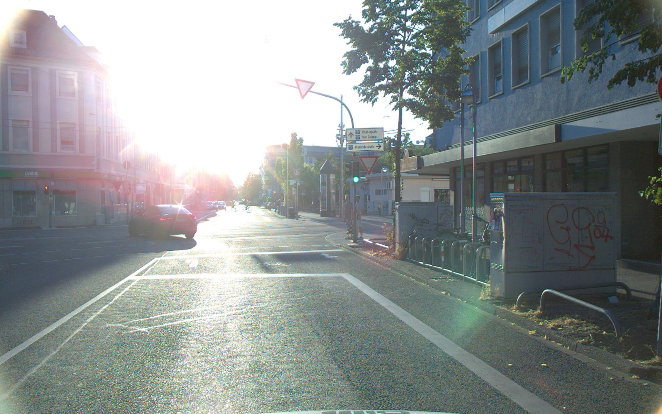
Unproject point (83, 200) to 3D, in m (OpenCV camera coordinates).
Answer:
(-18.21, -0.20, 40.17)

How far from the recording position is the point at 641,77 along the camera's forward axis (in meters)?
7.31

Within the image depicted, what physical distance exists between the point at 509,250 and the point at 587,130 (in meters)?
5.02

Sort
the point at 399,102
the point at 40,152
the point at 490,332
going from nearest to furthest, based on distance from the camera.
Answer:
the point at 490,332 → the point at 399,102 → the point at 40,152

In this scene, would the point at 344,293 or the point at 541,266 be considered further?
the point at 344,293

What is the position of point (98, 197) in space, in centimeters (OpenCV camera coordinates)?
(-1755, -46, 4108)

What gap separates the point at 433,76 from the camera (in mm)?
16284

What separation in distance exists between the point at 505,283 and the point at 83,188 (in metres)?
37.7

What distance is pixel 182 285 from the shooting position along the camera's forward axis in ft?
34.5

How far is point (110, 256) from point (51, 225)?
23.4m

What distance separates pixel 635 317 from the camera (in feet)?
22.1

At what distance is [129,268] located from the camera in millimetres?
13894

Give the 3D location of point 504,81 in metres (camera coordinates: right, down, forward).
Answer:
(5.81, -4.01, 19.27)

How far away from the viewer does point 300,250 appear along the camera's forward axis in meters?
18.3

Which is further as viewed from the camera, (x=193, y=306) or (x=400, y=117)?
(x=400, y=117)

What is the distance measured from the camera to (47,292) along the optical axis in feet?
33.4

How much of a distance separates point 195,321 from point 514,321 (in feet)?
14.3

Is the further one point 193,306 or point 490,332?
point 193,306

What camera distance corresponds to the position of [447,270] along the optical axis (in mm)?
12323

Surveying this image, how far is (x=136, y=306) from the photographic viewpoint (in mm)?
8383

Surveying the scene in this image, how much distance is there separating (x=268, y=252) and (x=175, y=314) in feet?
32.7

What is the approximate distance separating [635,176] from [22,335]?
13132 mm

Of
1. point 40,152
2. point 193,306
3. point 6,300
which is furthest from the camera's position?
point 40,152
